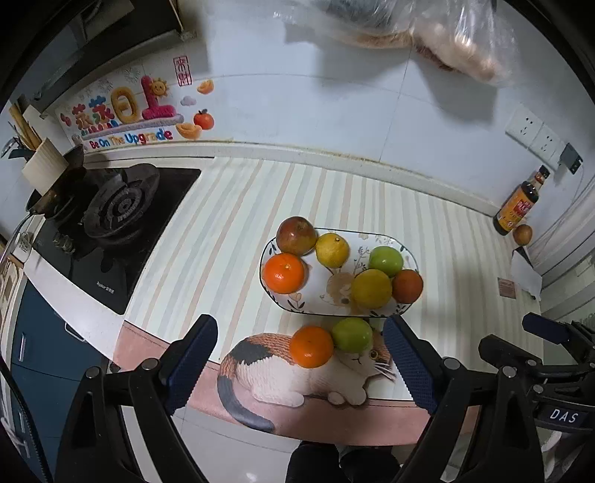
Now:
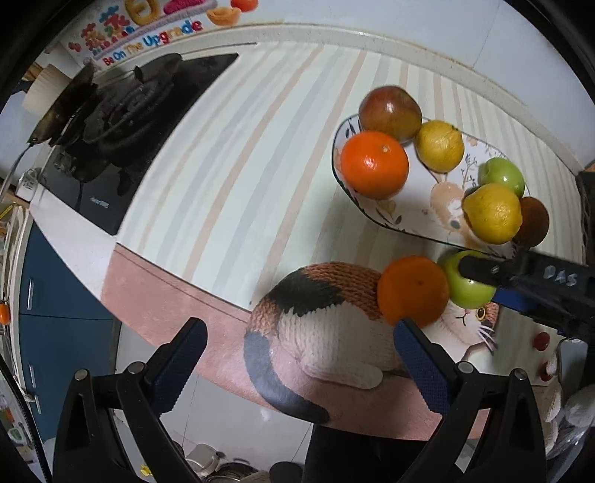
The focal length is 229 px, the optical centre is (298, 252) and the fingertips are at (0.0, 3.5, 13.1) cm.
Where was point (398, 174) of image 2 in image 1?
[297, 279]
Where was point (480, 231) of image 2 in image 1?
[360, 303]
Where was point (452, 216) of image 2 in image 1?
[343, 295]
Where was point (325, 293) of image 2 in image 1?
[262, 351]
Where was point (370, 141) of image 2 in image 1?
[278, 263]
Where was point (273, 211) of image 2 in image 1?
[228, 305]
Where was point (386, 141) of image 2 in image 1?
[288, 261]
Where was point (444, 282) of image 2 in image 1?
[329, 339]
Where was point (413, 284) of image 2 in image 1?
[306, 343]
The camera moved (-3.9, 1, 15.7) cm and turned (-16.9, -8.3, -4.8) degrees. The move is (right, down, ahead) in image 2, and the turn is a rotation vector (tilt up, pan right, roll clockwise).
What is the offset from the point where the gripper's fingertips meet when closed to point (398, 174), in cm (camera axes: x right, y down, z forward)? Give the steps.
Match in image 1: (297, 279)
Lens distortion: too large to triangulate
Depth by eye ~ 17.3 cm
Right of the camera ~ 8.5 cm
Down from the camera ~ -6.7 cm
Offset = (right, down, depth) - fingertips = (8.5, -6.7, 17.3) - (0.0, 3.5, 13.1) = (8.5, -10.2, 4.2) cm
Would the fingertips close on that exact spot? no
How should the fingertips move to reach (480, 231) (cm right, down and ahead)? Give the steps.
Match in image 1: (360, 303)
Lens distortion: too large to triangulate
Depth by eye ~ 16.9 cm
Right of the camera ~ 17.5 cm
Down from the camera ~ -2.1 cm
Offset = (right, down, depth) - fingertips = (17.5, -2.1, 16.9) - (0.0, 3.5, 13.1) = (17.5, -5.6, 3.8) cm
Would the fingertips close on that exact spot? no
